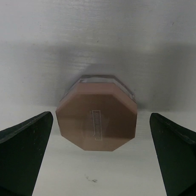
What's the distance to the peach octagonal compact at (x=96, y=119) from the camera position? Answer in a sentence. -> The photo places the peach octagonal compact at (x=96, y=119) at a depth of 12.8cm.
